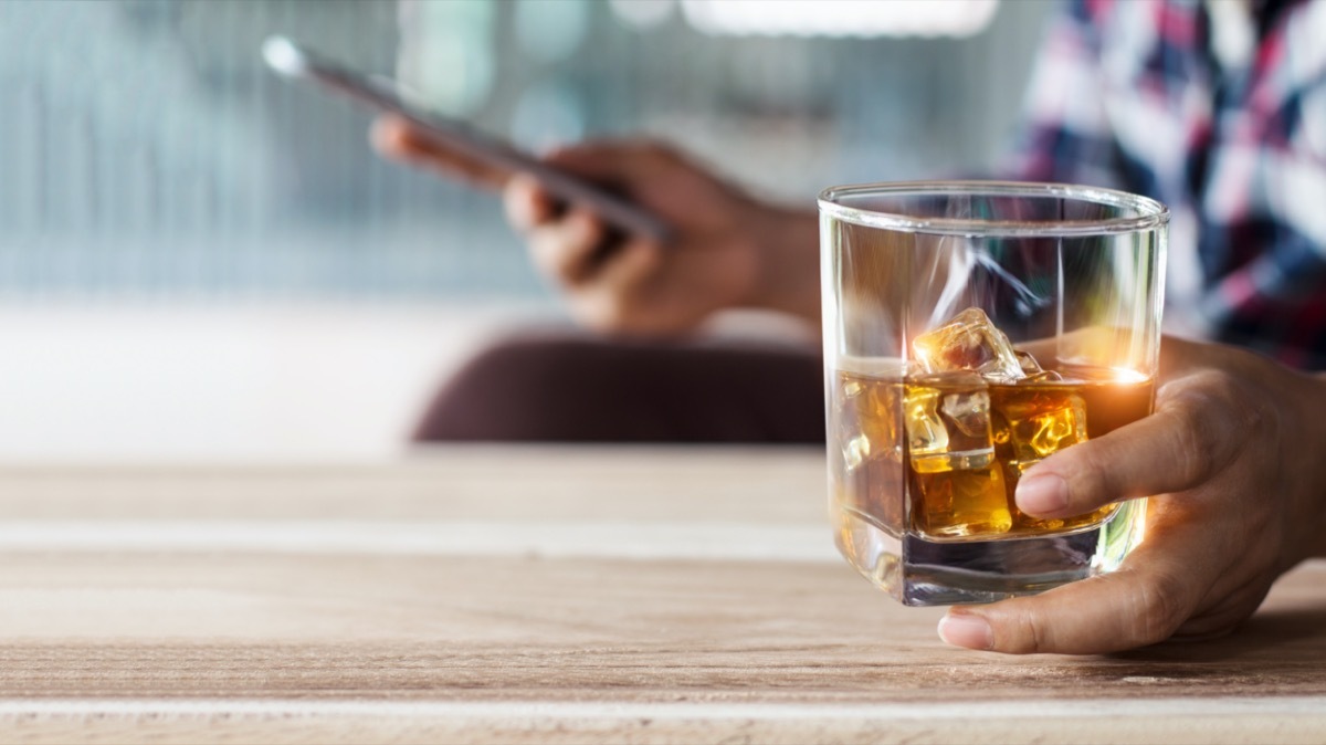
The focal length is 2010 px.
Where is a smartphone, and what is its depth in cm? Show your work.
Pixel: (462, 135)
Opposite edges: (263, 44), (669, 234)
Size in the image = sqrt((669 - 263)^2 + (234 - 44)^2) = 448 px
Actual size ≈ 15.8 cm
Distance = focal length * actual size / size in the image = 2010 * 15.8 / 448 = 70.9 cm
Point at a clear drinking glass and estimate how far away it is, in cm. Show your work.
Pixel: (982, 373)
Opposite edges: (939, 604), (1014, 186)
Size in the image = sqrt((1014 - 939)^2 + (604 - 186)^2) = 425 px
Actual size ≈ 9.1 cm
Distance = focal length * actual size / size in the image = 2010 * 9.1 / 425 = 43.0 cm
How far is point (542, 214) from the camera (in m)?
0.849
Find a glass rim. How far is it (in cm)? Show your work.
Pixel: (996, 228)
Opposite edges: (818, 201), (1168, 214)
Size in the image = sqrt((1168 - 818)^2 + (214 - 201)^2) = 350 px
Actual size ≈ 7.4 cm
Distance = focal length * actual size / size in the image = 2010 * 7.4 / 350 = 42.5 cm
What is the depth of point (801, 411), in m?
0.999
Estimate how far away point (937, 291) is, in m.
0.430
